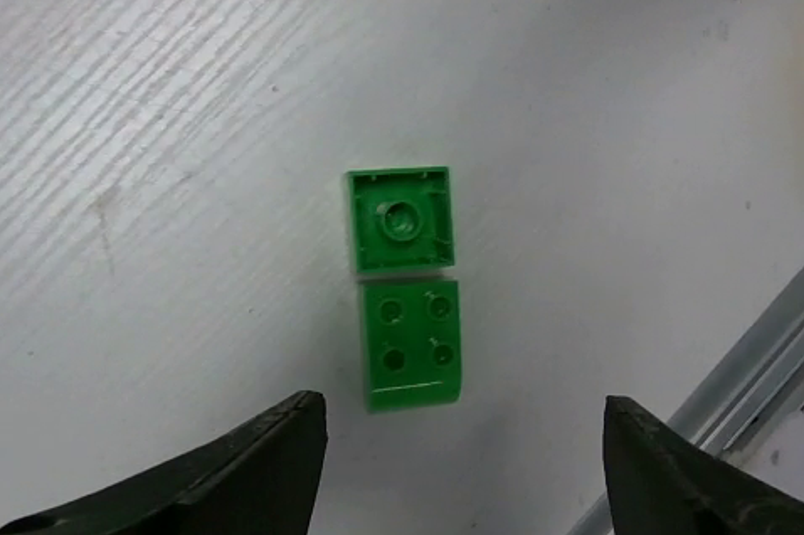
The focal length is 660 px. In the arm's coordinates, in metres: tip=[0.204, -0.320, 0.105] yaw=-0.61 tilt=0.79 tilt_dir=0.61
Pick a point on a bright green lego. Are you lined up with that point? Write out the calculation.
Bright green lego: pixel (409, 317)
Where the gripper would land if lowered straight down: (397, 351)
Offset right in the image ≈ 0.004 m
Offset up in the image ≈ 0.011 m
Image right, in the arm's axes = (cos(yaw), sin(yaw)) = (cos(-0.61), sin(-0.61)) = (0.820, -0.573)
Image up, in the arm's axes = (-sin(yaw), cos(yaw)) = (0.573, 0.820)
Move = offset right × image right + offset up × image up = 0.004 × (0.820, -0.573) + 0.011 × (0.573, 0.820) = (0.010, 0.007) m
New position = tip + move = (0.204, -0.320) + (0.010, 0.007) = (0.214, -0.313) m
Distance to move = √(0.010² + 0.007²) = 0.012 m
Lined up (within 0.02 m)? 0.012 < 0.02, so yes
